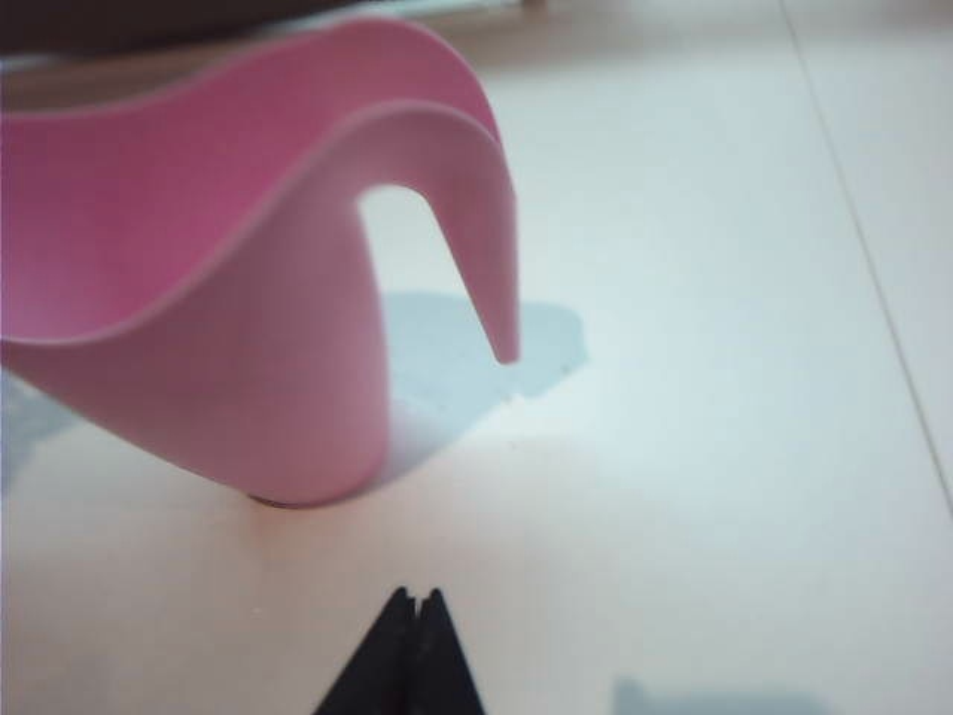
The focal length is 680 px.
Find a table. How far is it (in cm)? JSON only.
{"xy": [715, 446], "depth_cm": 34.9}
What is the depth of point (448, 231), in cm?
25.6
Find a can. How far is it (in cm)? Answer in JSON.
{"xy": [252, 298], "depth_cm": 21.1}
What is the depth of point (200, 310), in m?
0.202
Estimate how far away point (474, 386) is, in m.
0.394
